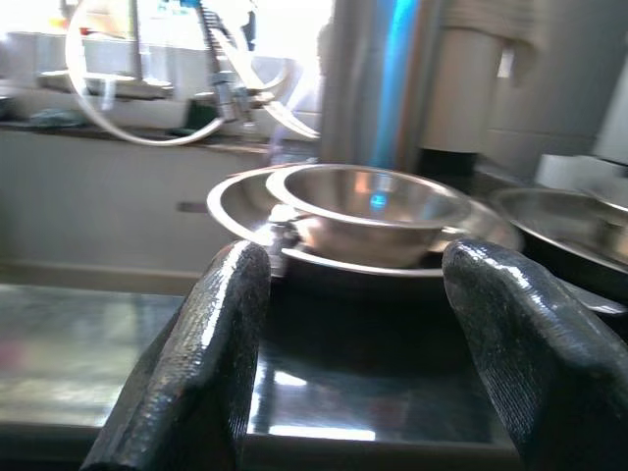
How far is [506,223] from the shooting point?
23.8cm

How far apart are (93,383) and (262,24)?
0.569 metres

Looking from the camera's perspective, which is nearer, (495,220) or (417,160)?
(495,220)

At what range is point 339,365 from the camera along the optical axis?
0.516ft

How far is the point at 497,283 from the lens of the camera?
0.075 meters

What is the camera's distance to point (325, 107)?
397 mm

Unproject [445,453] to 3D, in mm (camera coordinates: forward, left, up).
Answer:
(127, -44, -74)

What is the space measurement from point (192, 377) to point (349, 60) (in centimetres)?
36.4

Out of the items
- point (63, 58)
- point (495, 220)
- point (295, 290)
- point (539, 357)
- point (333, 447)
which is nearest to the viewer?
point (539, 357)

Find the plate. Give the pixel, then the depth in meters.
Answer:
(369, 205), 0.264 meters

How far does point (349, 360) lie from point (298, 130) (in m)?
0.426

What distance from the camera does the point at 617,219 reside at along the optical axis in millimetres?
232

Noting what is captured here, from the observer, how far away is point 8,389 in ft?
0.434

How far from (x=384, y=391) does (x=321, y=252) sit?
0.279 ft

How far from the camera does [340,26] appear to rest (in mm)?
366

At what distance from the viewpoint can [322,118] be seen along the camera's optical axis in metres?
0.403

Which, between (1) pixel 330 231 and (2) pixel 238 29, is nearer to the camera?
(1) pixel 330 231

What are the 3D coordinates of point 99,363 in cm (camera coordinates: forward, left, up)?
(14.6, 8.1, -5.1)
